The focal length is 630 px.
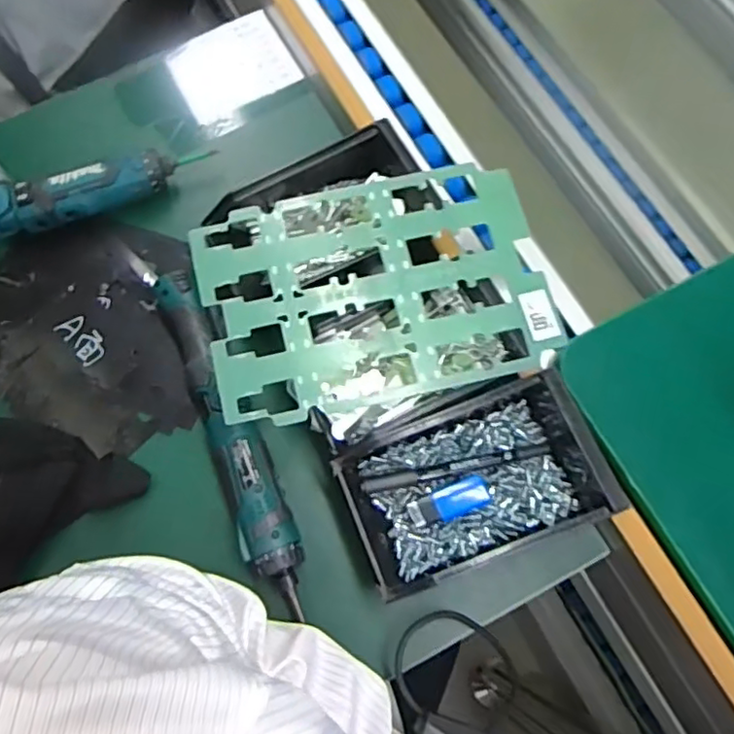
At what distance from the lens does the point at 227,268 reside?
0.46 metres

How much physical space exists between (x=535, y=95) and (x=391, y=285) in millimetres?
767

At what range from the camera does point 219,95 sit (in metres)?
0.60

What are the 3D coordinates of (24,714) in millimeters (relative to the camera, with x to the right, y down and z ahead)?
(-107, 109, 190)

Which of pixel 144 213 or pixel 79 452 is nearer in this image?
pixel 79 452

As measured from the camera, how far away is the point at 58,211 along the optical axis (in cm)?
52.1

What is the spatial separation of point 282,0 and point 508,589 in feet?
1.87

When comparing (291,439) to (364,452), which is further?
(291,439)

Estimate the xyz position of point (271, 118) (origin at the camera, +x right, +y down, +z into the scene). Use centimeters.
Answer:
(-9.4, -24.4, 59.9)

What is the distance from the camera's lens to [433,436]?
0.47 metres

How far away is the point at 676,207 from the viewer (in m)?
1.05

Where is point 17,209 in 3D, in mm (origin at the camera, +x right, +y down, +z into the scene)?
(-303, -136, 510)

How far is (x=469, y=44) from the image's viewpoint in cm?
110.3

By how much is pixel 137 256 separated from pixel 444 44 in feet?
2.74

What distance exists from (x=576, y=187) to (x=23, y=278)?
0.87 metres

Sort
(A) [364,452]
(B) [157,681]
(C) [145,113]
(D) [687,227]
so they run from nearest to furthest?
(B) [157,681]
(A) [364,452]
(C) [145,113]
(D) [687,227]

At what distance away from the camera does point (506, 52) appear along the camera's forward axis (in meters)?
1.07

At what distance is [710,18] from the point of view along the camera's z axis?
74.2 centimetres

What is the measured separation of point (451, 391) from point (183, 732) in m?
0.29

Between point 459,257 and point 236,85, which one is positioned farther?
point 236,85

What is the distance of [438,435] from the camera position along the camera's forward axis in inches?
18.74

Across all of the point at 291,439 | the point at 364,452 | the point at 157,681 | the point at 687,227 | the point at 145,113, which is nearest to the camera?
the point at 157,681

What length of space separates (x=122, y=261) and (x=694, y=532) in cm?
50.3
